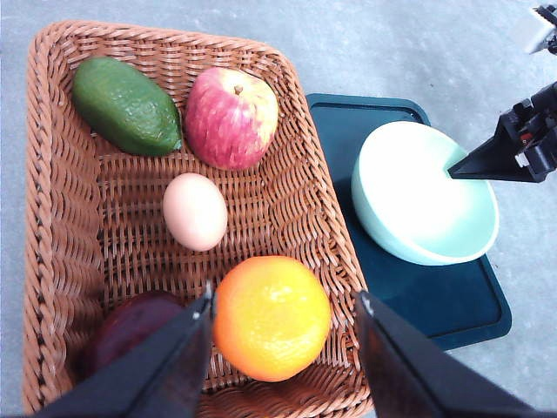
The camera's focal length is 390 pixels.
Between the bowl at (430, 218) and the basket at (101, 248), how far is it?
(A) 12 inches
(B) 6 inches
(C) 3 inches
A
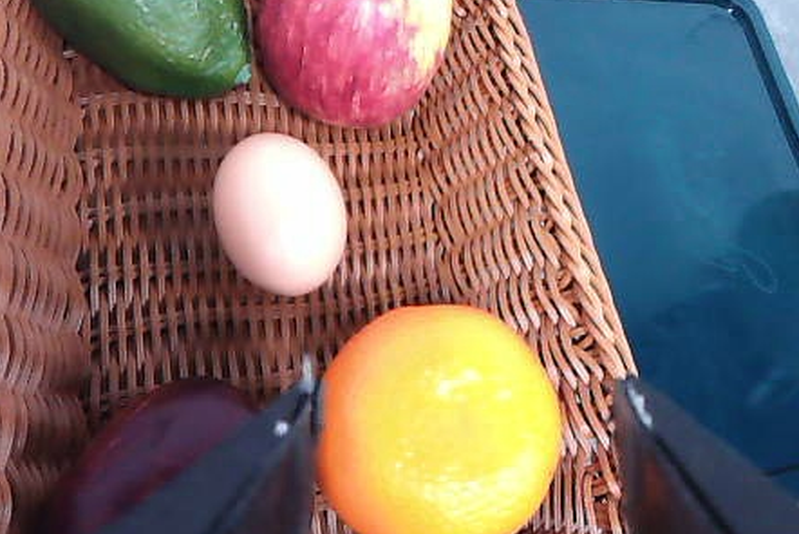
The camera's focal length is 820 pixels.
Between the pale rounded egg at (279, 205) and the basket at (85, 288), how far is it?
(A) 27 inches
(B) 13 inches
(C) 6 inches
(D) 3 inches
D
